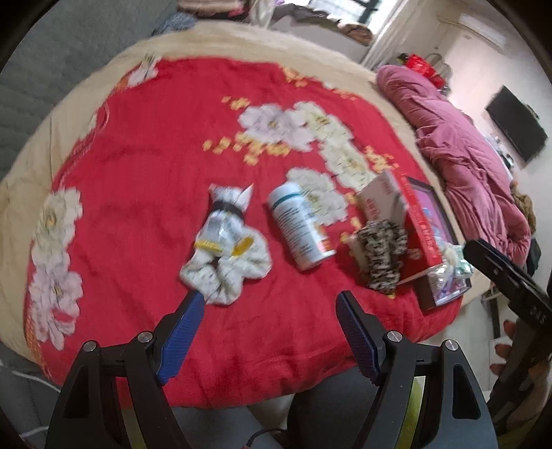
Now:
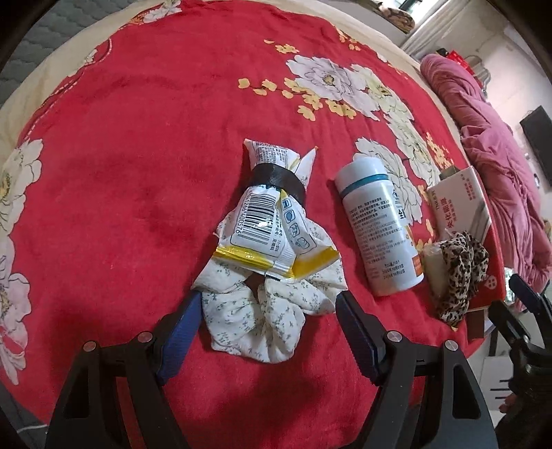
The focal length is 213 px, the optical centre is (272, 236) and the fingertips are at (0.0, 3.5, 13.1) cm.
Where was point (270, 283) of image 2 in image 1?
[221, 260]
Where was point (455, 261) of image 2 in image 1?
[364, 241]
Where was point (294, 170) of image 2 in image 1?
[235, 201]
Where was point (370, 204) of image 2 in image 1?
[286, 212]
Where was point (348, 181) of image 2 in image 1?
[273, 201]
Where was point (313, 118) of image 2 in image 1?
[255, 163]
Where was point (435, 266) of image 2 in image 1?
[356, 249]
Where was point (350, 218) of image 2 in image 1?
[277, 223]
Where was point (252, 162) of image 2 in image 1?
[212, 200]
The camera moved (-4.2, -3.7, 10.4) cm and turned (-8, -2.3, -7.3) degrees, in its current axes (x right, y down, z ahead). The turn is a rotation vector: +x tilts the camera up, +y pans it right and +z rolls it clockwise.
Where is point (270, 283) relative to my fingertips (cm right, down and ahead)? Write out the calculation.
Same point in image 1: (221, 260)
Lens distortion: small
Corrected for the turn = (221, 260) rotated by (8, 2.3, 7.3) degrees = (229, 224)
Parallax in y = 224 - 283 = -59 px
Pixels from centre = 224 - 236 = -12 px
Depth = (focal length * move down - pixels from centre * move ahead) / parallax = (213 * (-3.7) - (-12) * 10.4) / (-59) = (-788.1 - (-124.8)) / (-59) = -663.3 / (-59) = 11.2 cm
Right of the camera = (x - centre x) * depth / focal length = (270 - 272) * 11.2 / 213 = -0.1 cm
Down from the camera = (y - centre y) * depth / focal length = (283 - 236) * 11.2 / 213 = 2.5 cm
Offset = (right, down, depth) - fingertips = (-0.1, 2.5, 11.2) - (0.0, 3.5, 13.1) = (-0.1, -1.0, -1.9) cm
If I closed now, would that point be between the fingertips? maybe
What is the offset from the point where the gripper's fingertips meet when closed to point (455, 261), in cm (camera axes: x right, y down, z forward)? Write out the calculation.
Same point in image 1: (364, 241)
Lens distortion: too large to triangulate
Depth ≈ 14.6 cm
Right of the camera ≈ 17.4 cm
Down from the camera ≈ 2.4 cm
Offset = (right, down, depth) - fingertips = (17.4, 2.4, 14.6) - (0.0, 3.5, 13.1) = (17.4, -1.1, 1.5) cm
If I closed now, would that point be between the fingertips? no
